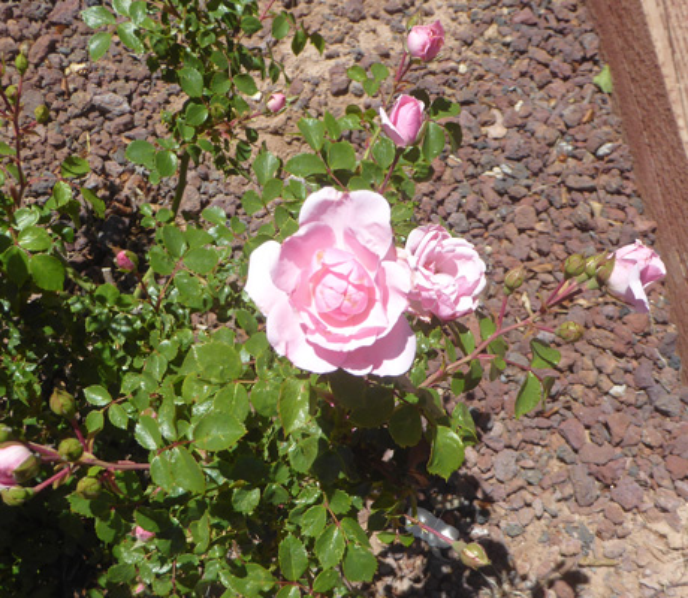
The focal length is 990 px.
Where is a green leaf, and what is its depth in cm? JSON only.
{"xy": [446, 453], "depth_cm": 43.9}
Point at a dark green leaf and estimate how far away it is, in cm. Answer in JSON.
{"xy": [292, 558], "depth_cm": 46.1}
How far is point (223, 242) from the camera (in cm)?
56.7
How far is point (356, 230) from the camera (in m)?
0.375
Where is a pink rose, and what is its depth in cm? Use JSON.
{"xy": [337, 287], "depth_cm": 36.9}
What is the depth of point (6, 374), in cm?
54.2
